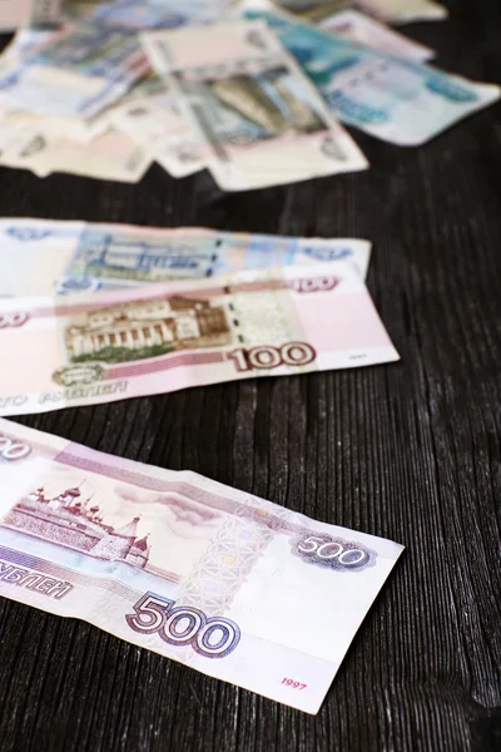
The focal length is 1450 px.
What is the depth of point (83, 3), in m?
0.795
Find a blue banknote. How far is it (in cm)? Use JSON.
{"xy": [377, 83], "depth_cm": 73.3}
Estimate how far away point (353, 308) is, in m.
0.590
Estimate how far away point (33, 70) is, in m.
0.725
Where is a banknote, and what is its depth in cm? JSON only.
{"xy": [252, 107], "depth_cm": 70.8}
